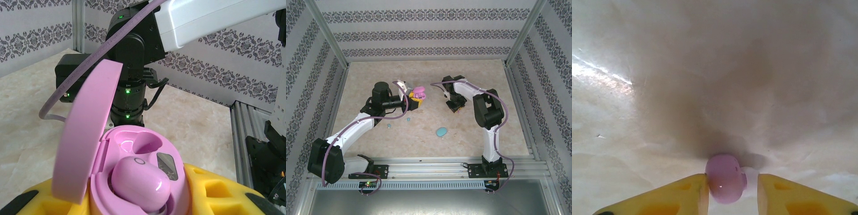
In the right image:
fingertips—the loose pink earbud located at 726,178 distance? 0.4 cm
